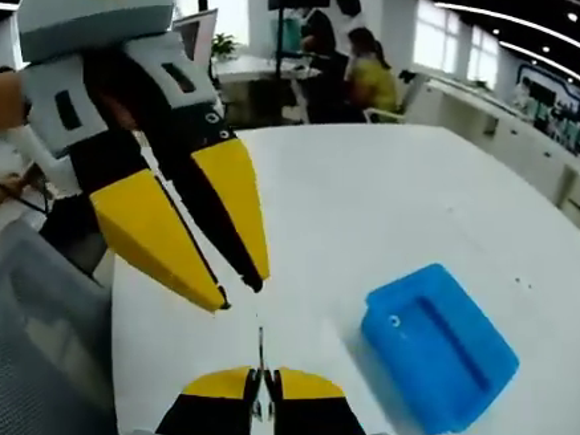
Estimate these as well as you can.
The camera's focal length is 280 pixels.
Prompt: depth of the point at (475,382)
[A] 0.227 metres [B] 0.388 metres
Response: A

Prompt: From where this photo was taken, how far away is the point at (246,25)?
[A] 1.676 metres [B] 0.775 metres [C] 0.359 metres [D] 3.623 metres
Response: D

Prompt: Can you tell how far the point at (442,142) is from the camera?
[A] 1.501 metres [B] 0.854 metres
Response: B

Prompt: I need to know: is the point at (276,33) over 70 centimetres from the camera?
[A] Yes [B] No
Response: A

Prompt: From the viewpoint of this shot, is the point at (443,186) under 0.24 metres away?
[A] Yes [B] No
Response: B

